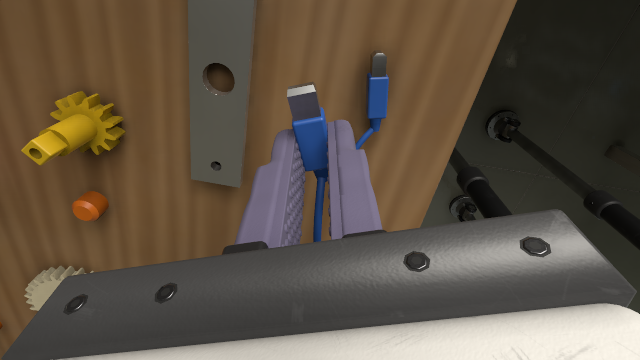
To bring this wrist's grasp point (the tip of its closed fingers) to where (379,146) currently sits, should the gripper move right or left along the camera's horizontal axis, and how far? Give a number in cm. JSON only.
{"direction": "right", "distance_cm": 4.4}

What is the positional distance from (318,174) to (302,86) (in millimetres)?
43

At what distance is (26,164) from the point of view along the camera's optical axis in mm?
240

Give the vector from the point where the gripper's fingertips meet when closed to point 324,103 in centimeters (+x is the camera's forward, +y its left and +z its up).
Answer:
(5.8, -0.5, 3.3)

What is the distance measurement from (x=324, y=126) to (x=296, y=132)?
12mm

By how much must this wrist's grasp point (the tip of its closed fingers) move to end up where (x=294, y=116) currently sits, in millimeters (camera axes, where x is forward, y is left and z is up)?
(-20, 9, 9)

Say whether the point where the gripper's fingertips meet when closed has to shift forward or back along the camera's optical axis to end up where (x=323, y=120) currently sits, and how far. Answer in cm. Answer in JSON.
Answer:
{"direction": "back", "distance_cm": 2.0}

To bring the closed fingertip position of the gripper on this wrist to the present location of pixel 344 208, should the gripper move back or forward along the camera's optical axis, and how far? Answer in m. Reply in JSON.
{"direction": "back", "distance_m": 0.059}

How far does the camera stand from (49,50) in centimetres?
19.7

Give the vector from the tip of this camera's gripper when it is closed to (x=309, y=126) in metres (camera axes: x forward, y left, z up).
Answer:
(-0.019, 0.003, 0.005)

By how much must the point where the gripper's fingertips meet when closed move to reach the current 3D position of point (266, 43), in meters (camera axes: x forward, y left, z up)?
(0.040, 0.031, 0.065)

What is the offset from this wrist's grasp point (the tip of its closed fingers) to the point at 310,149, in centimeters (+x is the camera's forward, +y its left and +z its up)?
(-1.2, 0.2, -0.4)

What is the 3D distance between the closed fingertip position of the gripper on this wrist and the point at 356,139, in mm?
76

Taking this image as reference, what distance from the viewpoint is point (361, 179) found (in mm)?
104

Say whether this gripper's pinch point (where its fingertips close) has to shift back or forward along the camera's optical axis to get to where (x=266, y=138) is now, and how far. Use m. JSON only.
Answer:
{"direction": "forward", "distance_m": 0.072}

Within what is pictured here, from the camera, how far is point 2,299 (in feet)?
1.061

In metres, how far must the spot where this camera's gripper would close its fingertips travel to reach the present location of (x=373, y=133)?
0.079

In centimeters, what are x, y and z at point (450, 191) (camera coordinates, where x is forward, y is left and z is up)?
(113.6, -46.9, -4.1)

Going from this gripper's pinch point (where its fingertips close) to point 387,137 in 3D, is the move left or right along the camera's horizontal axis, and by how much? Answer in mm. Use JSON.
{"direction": "right", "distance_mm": 49}

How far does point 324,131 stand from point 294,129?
1.3 centimetres
